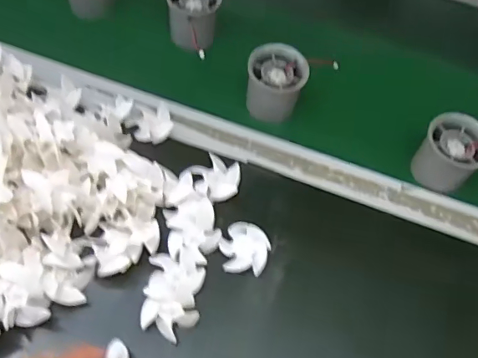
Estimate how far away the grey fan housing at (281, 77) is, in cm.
46.5
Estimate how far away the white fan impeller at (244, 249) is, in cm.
40.1
